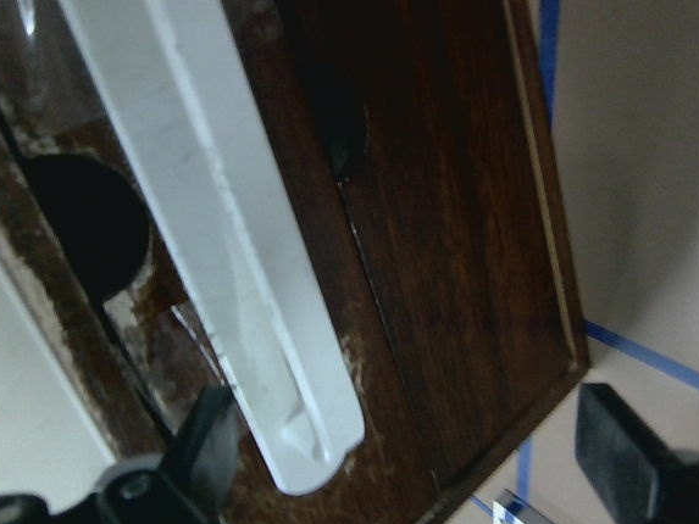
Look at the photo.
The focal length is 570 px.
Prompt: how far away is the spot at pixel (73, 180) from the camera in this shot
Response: 0.141 m

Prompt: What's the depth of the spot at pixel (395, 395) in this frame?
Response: 0.213 m

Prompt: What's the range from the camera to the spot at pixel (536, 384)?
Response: 0.263 m

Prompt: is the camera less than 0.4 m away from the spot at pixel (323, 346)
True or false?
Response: true

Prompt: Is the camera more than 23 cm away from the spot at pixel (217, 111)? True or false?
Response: false

